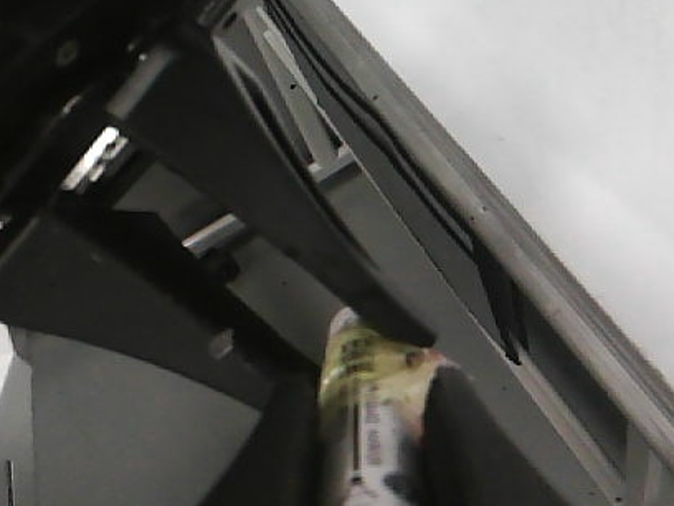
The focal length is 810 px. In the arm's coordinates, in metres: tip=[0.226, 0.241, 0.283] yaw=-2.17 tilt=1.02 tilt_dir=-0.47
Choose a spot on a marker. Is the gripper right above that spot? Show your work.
Marker: at (375, 465)
Going straight down, the gripper lands at: (378, 436)
Gap right in the picture ~ 0.004 m
Gap up in the picture ~ -0.012 m
Picture right, in the arm's axes = (cos(yaw), sin(yaw)) = (cos(-2.17), sin(-2.17)) = (-0.564, -0.826)
Picture up, in the arm's axes = (-sin(yaw), cos(yaw)) = (0.826, -0.564)
Move = gap right * picture right + gap up * picture up = 0.004 * (-0.564, -0.826) + (-0.012) * (0.826, -0.564) = (-0.012, 0.003) m
Target = tip + move = (0.226, 0.241) + (-0.012, 0.003) = (0.214, 0.244) m
Distance to move = sqrt((-0.012)**2 + 0.003**2) = 0.012 m
Lined up (within 0.02 m)? 0.012 < 0.02, so yes
